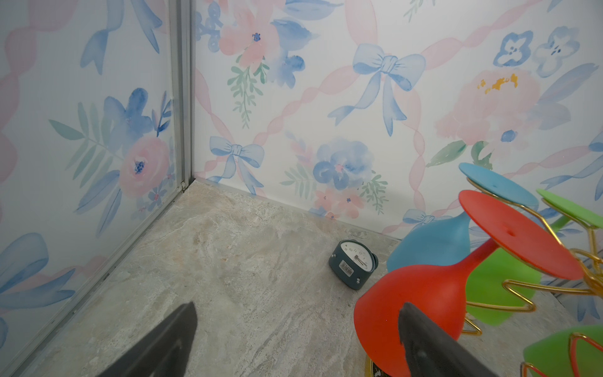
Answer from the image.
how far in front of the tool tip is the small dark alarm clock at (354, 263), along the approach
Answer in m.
~0.259 metres
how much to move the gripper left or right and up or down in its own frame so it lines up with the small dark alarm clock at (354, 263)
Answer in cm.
11.9 centimetres right, then 22.0 centimetres down
